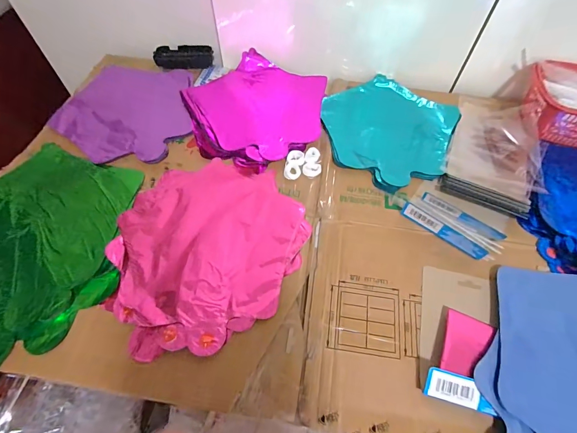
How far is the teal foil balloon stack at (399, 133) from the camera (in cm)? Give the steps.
Edges: (321, 105), (446, 158)
True size ~ 22.4 cm
Size in pixels = sqrt((446 - 321)**2 + (158 - 105)**2) = 136 px
Focal length ~ 320 px
Depth = focal length * true size / size in pixels = 320 * 22.4 / 136 = 52.7 cm
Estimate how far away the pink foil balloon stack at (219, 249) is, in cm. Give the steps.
Edges: (105, 254), (301, 254)
True size ~ 25.4 cm
Size in pixels = 301 - 105 = 196 px
Depth = focal length * true size / size in pixels = 320 * 25.4 / 196 = 41.5 cm
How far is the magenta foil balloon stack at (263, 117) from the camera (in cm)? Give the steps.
Edges: (180, 95), (324, 95)
True size ~ 25.2 cm
Size in pixels = 324 - 180 = 144 px
Depth = focal length * true size / size in pixels = 320 * 25.2 / 144 = 56.0 cm
